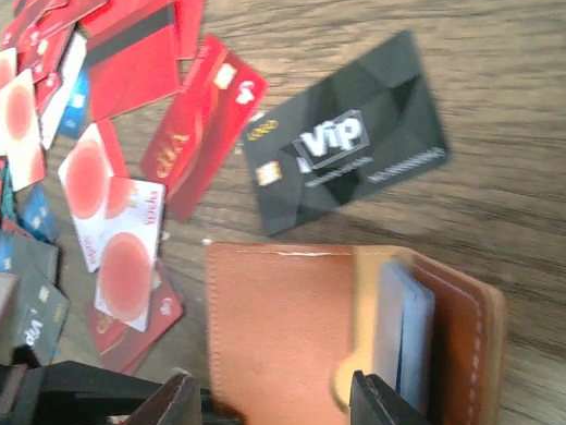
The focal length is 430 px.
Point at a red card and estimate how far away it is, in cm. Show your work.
Location: (206, 118)
Edge pixels: (166, 187), (238, 59)
Apparent span = √((238 - 166)² + (187 - 59)²) = 147 px
Actual span ≈ 7.7 cm
Depth = focal length · actual span / apparent span = 430 · 7.7 / 147 = 22.5 cm
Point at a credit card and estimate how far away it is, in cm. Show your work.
Location: (135, 202)
Edge pixels: (120, 319), (138, 181)
Apparent span = √((138 - 120)² + (319 - 181)²) = 139 px
Actual span ≈ 8.5 cm
Depth = focal length · actual span / apparent span = 430 · 8.5 / 139 = 26.3 cm
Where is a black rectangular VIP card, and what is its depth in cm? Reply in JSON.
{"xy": [360, 132], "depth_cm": 16.6}
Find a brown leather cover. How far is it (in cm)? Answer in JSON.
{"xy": [293, 308], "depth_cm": 15.7}
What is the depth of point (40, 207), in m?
0.32
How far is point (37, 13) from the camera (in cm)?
32.0
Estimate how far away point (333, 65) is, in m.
0.17
